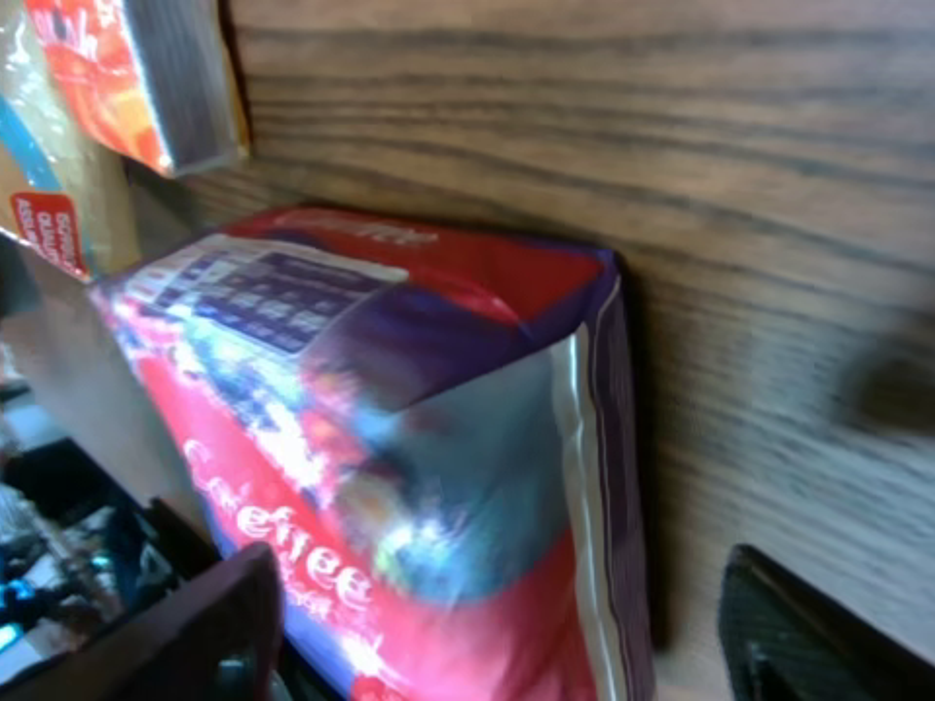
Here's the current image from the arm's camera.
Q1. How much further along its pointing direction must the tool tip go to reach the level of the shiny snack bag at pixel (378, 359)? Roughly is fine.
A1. 1 cm.

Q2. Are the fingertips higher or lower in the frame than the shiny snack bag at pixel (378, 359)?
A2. Lower.

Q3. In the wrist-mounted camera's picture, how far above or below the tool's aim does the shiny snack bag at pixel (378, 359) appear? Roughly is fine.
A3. 3 cm up.

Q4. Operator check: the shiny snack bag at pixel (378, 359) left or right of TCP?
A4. Left.

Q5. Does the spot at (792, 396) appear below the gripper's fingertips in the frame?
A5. No.

